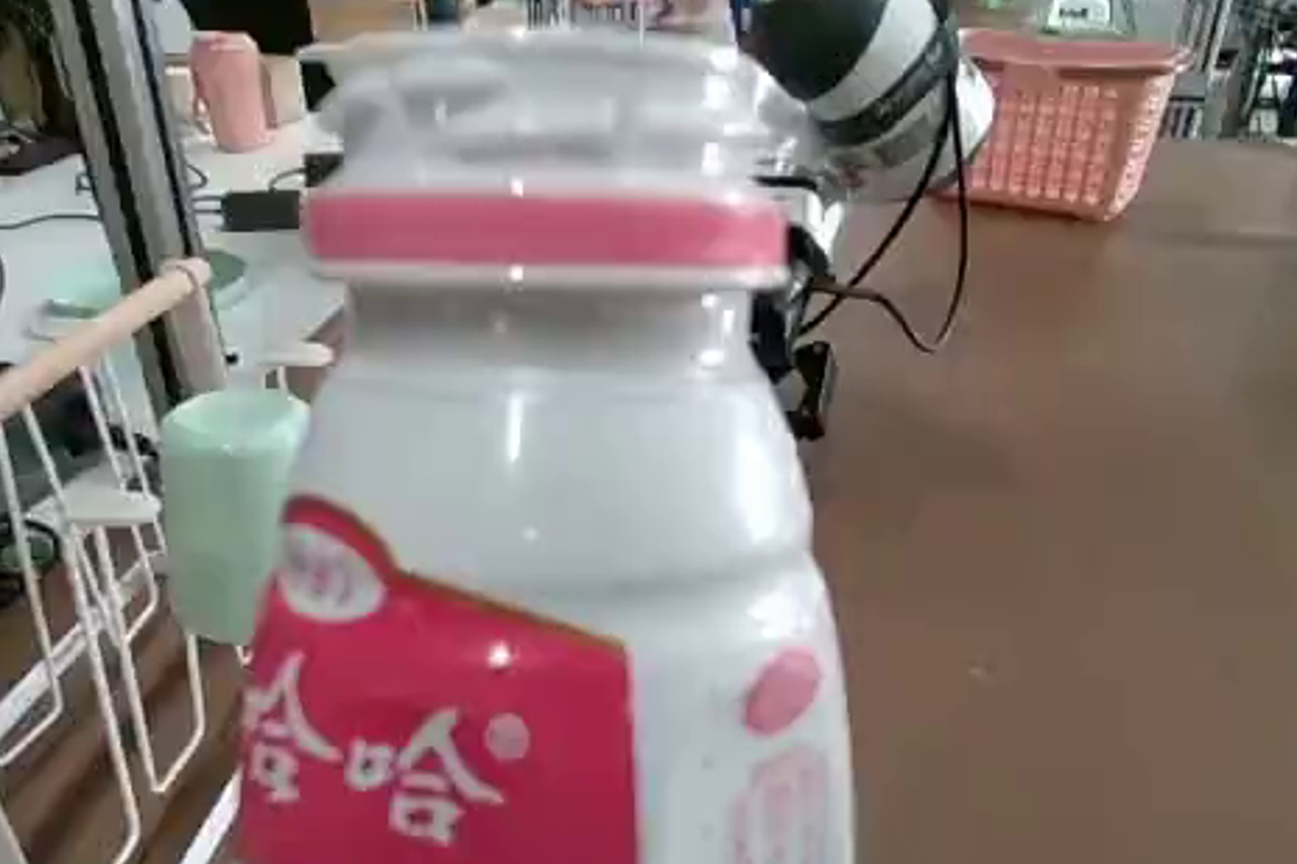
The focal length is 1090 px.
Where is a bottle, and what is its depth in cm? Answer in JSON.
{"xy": [540, 845], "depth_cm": 8.0}
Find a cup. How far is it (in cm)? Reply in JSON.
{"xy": [230, 440], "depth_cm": 39.6}
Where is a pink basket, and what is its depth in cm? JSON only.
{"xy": [1083, 99], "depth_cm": 119.0}
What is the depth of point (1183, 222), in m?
1.244
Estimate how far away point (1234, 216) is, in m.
1.268
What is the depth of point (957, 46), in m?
0.634
